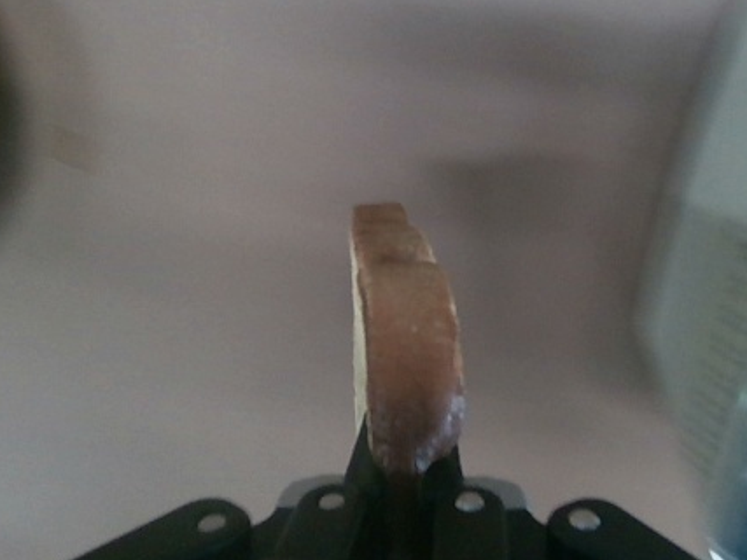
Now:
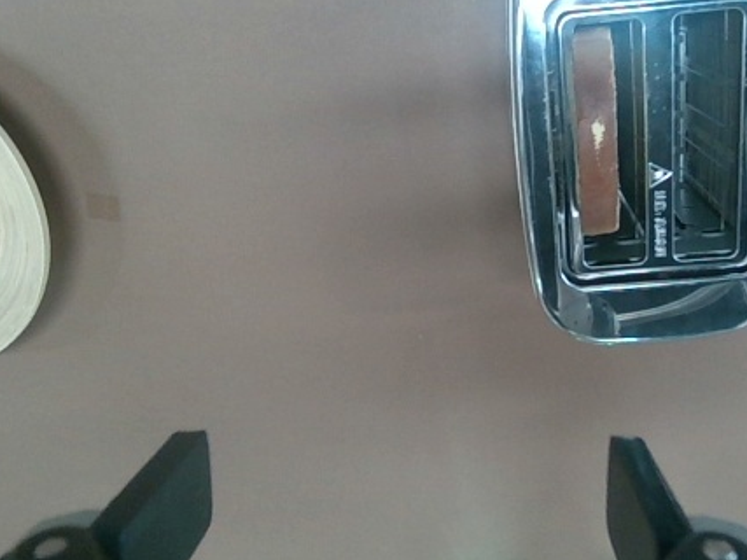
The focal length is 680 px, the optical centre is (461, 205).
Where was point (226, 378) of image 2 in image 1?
[185, 407]
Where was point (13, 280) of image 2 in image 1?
out of view
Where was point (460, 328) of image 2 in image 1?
[509, 432]
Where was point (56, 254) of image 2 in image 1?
out of view
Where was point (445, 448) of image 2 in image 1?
out of view
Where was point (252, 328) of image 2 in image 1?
[237, 357]
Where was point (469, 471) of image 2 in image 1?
out of view
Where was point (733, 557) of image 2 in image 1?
on the gripper
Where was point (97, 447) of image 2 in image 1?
out of view
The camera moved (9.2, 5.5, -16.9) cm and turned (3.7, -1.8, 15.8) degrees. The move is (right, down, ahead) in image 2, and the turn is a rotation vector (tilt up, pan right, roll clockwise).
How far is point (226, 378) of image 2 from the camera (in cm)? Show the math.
Same point in image 1: (185, 407)
Lens distortion: small
With the camera's turn undone = (185, 407) rotated by (-3.7, 1.8, -15.8) degrees = (275, 519)
Shift in y = 519 - 378 = 141 px
Pixels from centre = 519 - 205 = 314 px
Depth = (focal length × move down - pixels from centre × move ahead) / shift = (680 × 5.5 - 314 × (-16.9)) / 141 = (3740 - (-5306.6)) / 141 = 9046.6 / 141 = 64.2 cm
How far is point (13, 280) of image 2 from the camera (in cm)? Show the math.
Same point in image 1: out of view, so can't triangulate
Depth by eye ≈ 58.8 cm
